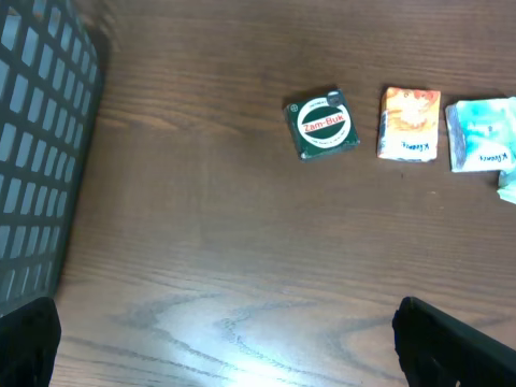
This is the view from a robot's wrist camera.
* **lateral correction for the packet at column 407, row 140 (m; use signs: + is right):** 0.19
* **jaw tips to the packet at column 407, row 140 forward along the gripper's pointing direction (m):** 0.28
